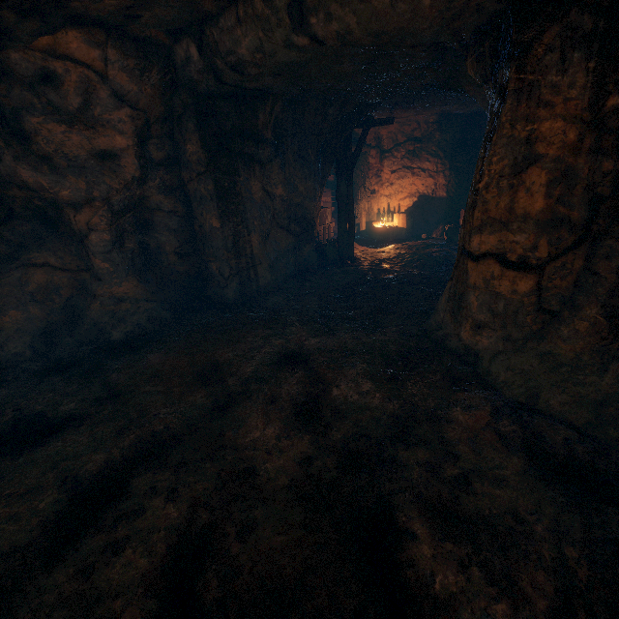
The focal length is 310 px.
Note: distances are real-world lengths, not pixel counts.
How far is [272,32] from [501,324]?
5.36m

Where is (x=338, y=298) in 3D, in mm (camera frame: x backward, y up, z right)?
(-7773, 279, 717)

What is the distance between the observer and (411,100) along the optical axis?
8.58m

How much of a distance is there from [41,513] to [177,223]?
20.5ft

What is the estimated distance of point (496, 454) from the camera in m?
3.19

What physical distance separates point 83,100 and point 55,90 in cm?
37

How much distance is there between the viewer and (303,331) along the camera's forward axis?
233 inches

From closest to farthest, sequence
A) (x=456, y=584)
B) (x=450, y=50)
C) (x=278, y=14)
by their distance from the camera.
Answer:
(x=456, y=584) → (x=278, y=14) → (x=450, y=50)

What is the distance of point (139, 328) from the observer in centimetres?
647

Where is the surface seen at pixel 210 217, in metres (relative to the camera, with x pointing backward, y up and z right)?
(-7.10, 2.12, -2.27)

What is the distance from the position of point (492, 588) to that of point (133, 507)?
117 inches

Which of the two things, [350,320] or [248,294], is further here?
[248,294]

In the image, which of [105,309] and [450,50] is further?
[105,309]

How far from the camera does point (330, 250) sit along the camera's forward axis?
35.4 ft

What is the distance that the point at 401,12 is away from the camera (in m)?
3.80

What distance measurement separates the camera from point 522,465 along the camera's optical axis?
306cm

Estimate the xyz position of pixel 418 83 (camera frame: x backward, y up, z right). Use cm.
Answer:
(-657, 480, 231)

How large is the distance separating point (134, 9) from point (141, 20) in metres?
0.38

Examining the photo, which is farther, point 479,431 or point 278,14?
point 278,14

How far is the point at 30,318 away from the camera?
589cm

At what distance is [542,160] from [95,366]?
23.3 ft

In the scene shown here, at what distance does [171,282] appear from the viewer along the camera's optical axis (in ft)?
25.6

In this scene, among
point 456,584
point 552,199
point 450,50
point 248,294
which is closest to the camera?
point 456,584
